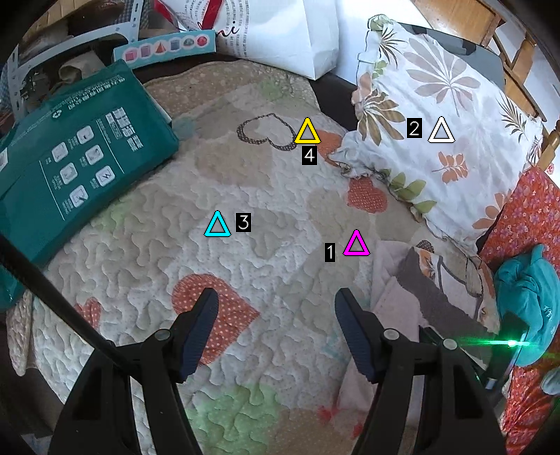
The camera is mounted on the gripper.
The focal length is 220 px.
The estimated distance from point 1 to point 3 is 17.8cm.
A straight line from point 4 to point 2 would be 26.1cm long.
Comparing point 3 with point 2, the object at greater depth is point 2.
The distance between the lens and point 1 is 27.3cm.
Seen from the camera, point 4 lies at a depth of 36.7cm.
